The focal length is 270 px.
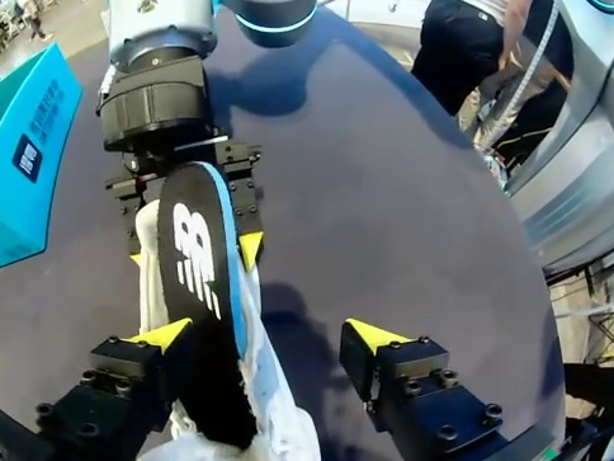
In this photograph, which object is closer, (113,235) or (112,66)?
(112,66)

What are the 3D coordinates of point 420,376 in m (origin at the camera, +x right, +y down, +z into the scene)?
(0.036, 0.044, 0.068)

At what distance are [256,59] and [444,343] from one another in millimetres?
503

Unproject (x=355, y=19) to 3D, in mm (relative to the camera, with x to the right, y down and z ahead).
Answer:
(582, -2107, 2077)

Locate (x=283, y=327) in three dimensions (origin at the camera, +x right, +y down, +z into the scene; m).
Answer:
(-0.020, 0.088, 0.232)

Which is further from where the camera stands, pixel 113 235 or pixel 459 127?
pixel 459 127

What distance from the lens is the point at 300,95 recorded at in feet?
1.181

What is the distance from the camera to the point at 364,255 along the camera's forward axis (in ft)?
0.884

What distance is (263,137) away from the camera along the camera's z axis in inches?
12.54

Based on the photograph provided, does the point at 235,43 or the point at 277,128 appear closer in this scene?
the point at 277,128

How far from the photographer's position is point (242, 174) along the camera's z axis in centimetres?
20.0

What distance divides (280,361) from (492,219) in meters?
0.324

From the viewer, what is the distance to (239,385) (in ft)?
0.371

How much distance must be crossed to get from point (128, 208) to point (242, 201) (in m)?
0.099

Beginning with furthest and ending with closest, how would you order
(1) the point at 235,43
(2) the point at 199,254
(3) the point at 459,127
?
1. (1) the point at 235,43
2. (3) the point at 459,127
3. (2) the point at 199,254

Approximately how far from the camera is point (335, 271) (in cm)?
26.0

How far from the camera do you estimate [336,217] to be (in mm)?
283

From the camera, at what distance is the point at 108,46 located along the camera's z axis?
1.410 feet

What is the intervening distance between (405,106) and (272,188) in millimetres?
267

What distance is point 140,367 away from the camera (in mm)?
59

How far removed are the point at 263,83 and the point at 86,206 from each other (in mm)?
313

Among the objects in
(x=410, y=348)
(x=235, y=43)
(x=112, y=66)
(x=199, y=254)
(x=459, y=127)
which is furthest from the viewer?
(x=235, y=43)

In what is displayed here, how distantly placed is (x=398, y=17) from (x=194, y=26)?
3.144m
